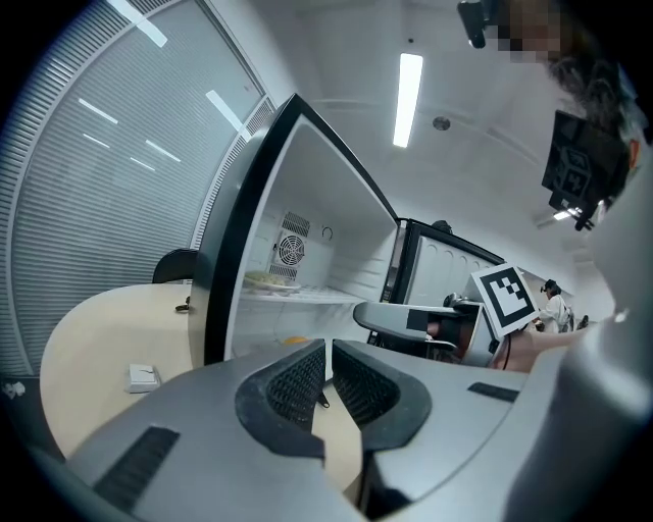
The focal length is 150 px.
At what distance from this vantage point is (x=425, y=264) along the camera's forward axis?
38.6cm

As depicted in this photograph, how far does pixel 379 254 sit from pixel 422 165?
3.116 metres

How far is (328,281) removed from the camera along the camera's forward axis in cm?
52.6

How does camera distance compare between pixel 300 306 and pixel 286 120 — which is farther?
pixel 300 306

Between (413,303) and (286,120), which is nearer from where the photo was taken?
(286,120)

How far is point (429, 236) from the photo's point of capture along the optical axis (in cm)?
38.6

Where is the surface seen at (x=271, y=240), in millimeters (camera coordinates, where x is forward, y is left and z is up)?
(370, 139, 53)

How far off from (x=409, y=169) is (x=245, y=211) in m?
3.315

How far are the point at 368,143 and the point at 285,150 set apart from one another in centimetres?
308.9

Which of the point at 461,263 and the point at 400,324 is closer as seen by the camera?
the point at 400,324

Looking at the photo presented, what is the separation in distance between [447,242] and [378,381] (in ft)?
1.550

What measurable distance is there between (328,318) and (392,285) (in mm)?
235

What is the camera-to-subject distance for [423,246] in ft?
1.270

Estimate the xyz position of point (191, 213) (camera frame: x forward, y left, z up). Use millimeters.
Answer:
(829, 934, 329)

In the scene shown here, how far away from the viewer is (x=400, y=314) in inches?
4.85

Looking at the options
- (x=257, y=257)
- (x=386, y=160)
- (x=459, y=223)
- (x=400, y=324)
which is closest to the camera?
(x=400, y=324)

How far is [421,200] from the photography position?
2425 mm

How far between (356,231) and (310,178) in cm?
25.5

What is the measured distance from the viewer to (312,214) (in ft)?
1.436

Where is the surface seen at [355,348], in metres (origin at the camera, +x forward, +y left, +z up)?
(0.088, -0.017, -0.054)

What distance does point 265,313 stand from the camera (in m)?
0.386

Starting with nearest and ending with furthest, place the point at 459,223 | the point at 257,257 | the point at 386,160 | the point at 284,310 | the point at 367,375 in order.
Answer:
the point at 367,375 < the point at 257,257 < the point at 284,310 < the point at 459,223 < the point at 386,160

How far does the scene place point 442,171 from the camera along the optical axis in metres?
2.244
